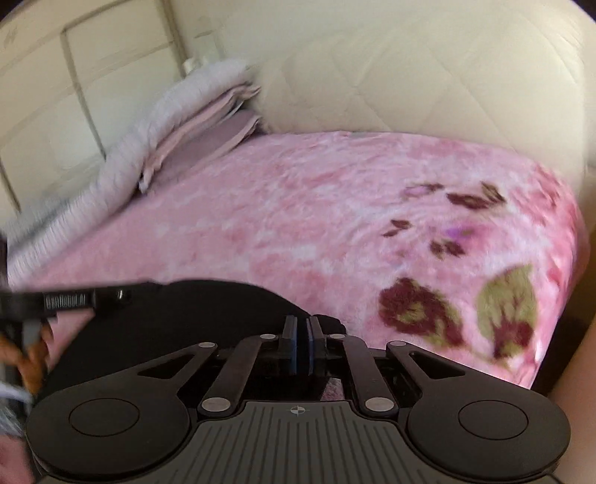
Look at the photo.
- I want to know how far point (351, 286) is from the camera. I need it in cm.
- 19.4 cm
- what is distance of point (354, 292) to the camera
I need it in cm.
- 18.9 cm
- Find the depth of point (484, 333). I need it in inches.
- 5.0 in
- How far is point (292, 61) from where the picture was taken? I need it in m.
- 0.613 m
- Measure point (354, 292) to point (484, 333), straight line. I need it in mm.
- 92 mm
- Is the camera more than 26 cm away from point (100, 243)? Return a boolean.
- True
